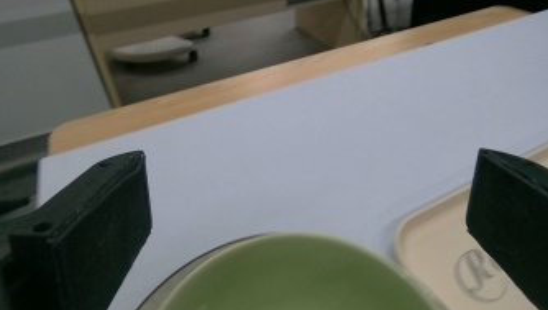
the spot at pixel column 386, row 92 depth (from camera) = 0.409 m.
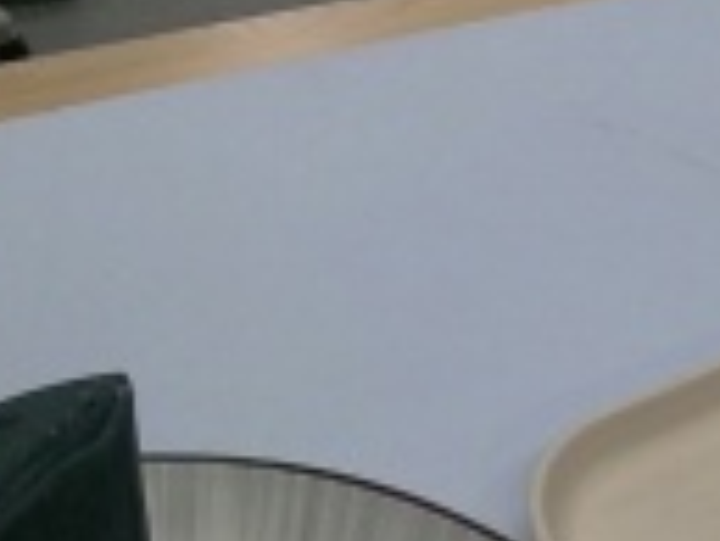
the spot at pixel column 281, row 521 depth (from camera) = 0.212 m.
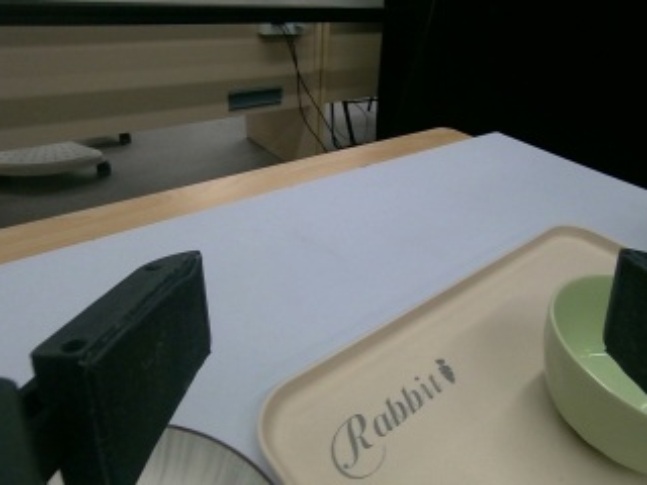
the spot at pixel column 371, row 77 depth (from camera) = 1.729 m.
